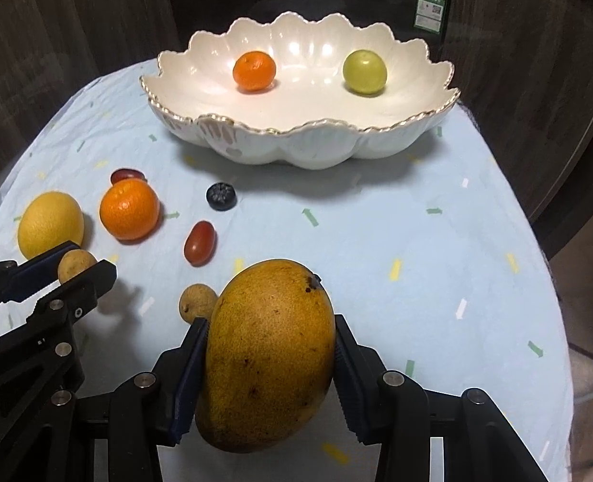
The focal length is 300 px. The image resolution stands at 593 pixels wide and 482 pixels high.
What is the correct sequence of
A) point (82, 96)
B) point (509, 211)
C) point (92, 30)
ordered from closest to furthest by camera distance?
1. point (509, 211)
2. point (82, 96)
3. point (92, 30)

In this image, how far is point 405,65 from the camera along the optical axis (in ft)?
0.865

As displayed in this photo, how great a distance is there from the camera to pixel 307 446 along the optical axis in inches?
4.64

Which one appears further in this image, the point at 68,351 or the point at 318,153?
the point at 318,153

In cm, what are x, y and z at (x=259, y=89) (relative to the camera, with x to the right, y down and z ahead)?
(-3.6, -16.1, 28.4)

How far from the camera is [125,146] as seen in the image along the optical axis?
0.253 m

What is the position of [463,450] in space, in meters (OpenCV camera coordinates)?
(0.044, 0.052, 0.052)

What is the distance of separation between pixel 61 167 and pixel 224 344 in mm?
299

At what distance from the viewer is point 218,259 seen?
0.595 ft

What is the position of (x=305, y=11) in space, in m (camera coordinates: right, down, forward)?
(0.029, -0.423, 0.425)

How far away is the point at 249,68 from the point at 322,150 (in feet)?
0.554

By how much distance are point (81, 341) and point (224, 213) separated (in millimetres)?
134

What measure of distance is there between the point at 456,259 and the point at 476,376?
77 mm

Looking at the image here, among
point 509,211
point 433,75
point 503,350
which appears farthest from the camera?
point 433,75

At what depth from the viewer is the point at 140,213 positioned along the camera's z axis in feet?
0.578

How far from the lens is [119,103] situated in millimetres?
309

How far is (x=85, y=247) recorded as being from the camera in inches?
7.32

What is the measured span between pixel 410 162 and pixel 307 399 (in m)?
0.205

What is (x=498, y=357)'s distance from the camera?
137 mm

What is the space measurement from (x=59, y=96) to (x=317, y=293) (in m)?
0.642

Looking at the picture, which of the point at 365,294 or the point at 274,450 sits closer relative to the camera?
the point at 274,450

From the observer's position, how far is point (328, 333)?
0.097 meters

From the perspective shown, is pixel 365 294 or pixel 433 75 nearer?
pixel 365 294
